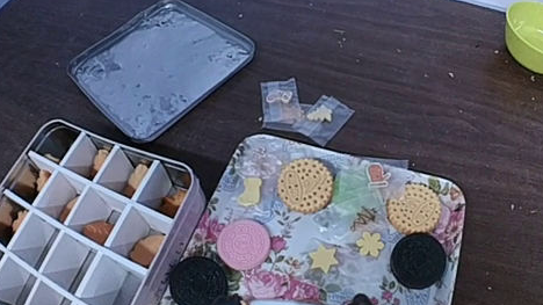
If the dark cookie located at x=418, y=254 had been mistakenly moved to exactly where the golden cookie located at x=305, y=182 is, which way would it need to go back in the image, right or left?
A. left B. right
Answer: B. right
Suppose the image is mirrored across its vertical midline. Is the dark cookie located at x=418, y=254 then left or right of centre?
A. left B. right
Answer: A. left
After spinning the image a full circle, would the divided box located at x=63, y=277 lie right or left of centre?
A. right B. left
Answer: B. left
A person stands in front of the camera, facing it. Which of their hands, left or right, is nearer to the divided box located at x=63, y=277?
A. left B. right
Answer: B. right
